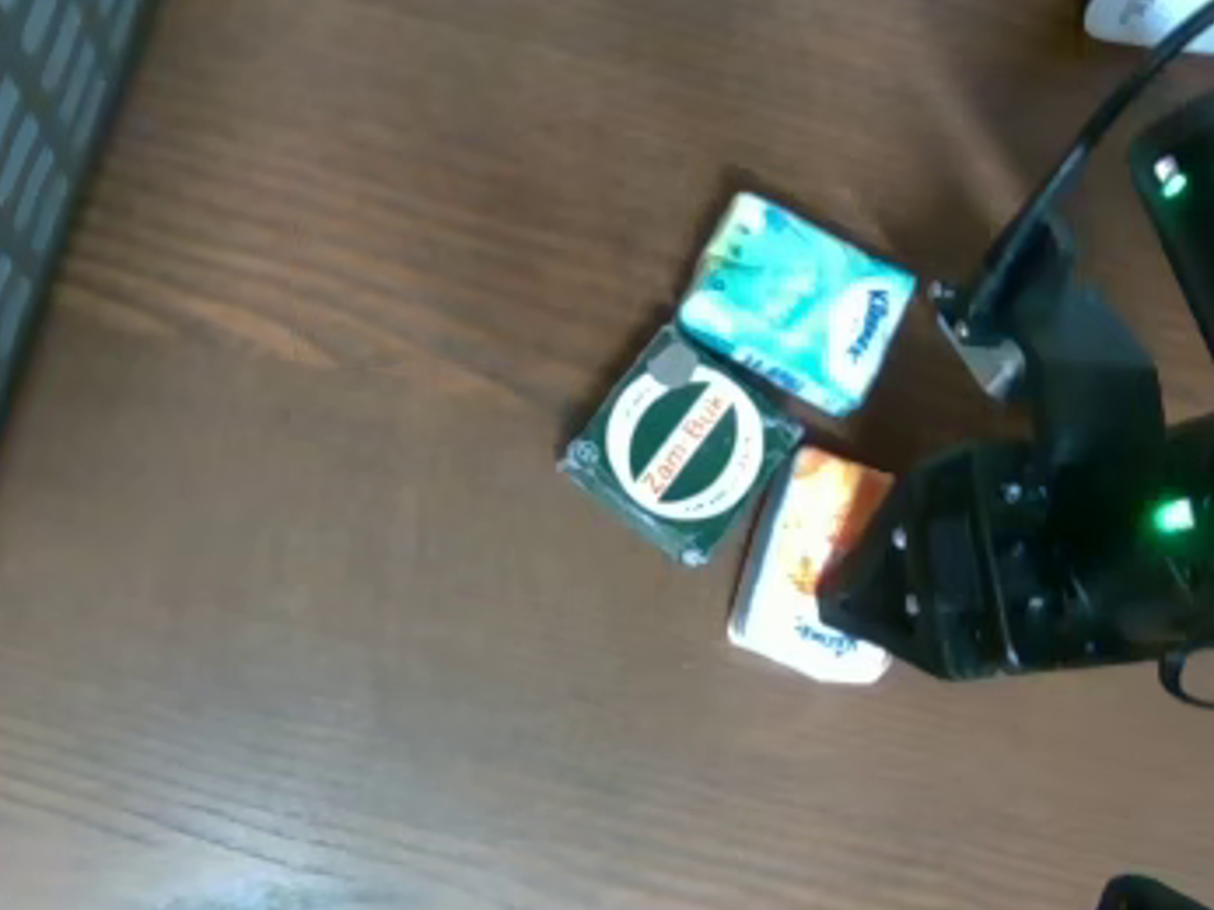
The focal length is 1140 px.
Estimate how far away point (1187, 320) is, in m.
0.448
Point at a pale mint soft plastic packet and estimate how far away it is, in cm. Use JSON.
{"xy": [799, 302], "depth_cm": 40.1}
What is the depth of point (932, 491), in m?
0.333
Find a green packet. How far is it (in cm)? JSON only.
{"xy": [680, 449], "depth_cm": 40.1}
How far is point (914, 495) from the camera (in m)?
0.342
